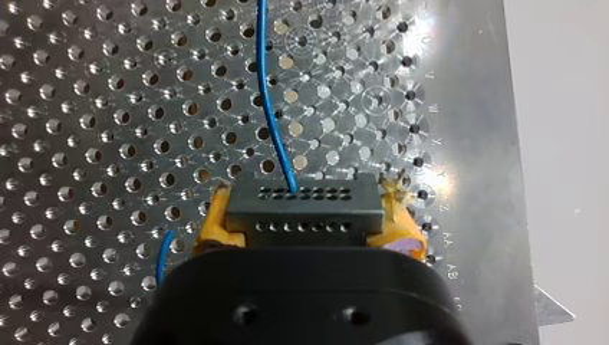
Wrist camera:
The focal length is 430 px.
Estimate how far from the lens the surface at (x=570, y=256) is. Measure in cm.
29.4 cm from the camera.
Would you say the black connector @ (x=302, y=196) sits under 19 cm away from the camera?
Yes
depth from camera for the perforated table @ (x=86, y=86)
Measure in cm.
It's 26.0 cm away.
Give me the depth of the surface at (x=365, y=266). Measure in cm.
I'd say 8.7 cm.
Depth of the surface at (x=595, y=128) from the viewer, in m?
Around 0.288 m.
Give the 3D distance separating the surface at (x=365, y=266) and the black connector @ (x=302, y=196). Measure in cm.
I get 4.3 cm.
